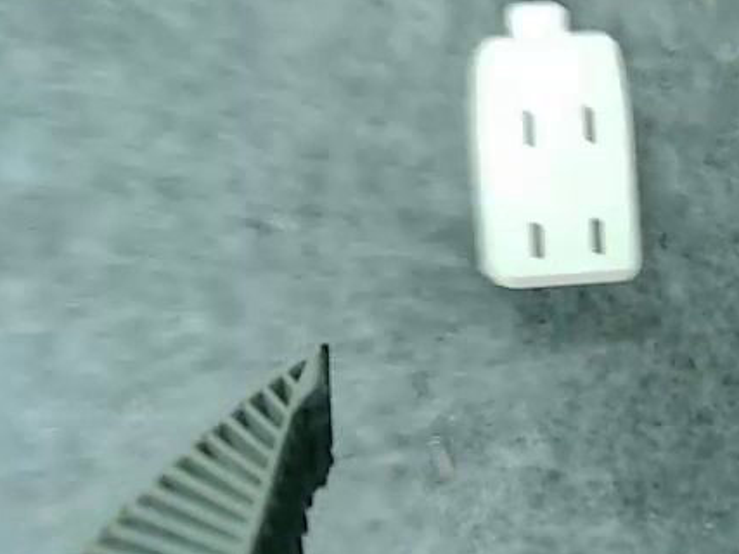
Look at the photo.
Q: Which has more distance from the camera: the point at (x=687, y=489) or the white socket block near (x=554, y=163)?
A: The point at (x=687, y=489) is more distant.
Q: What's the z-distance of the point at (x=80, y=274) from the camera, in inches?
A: Maybe 7.0 inches.
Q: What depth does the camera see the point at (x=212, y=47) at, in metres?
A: About 0.173 metres from the camera.
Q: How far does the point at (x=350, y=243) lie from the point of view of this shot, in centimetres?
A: Depth: 17.5 centimetres.
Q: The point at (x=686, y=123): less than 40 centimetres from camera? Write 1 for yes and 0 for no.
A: 1
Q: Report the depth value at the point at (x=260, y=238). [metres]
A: The depth is 0.176 metres.
